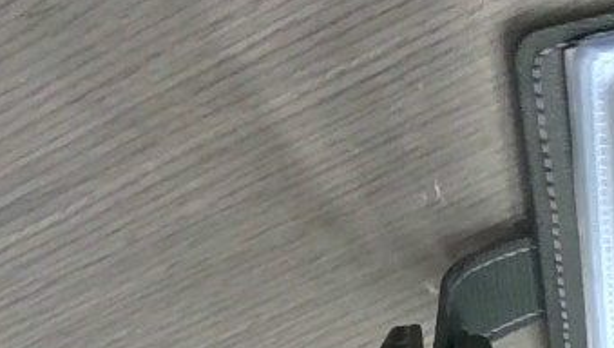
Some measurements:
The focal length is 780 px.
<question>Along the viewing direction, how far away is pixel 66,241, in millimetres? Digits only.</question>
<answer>162</answer>
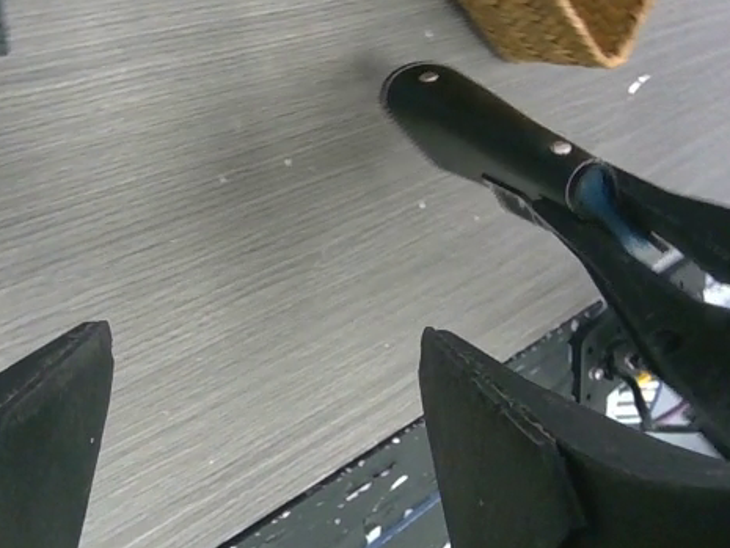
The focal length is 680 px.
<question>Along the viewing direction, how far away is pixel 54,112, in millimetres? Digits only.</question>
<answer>222</answer>
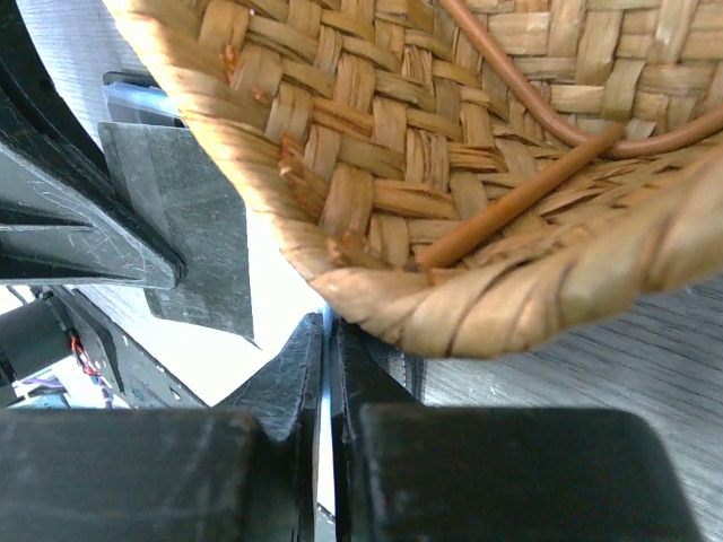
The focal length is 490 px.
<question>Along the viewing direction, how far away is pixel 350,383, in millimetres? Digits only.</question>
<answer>92</answer>
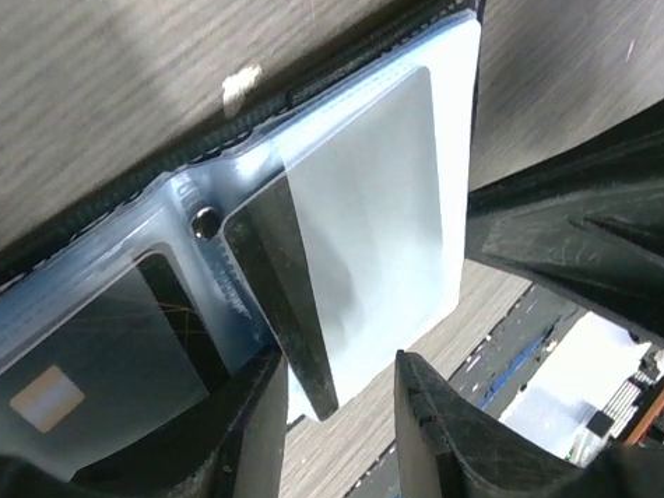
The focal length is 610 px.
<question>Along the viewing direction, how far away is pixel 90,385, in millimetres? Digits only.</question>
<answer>109</answer>
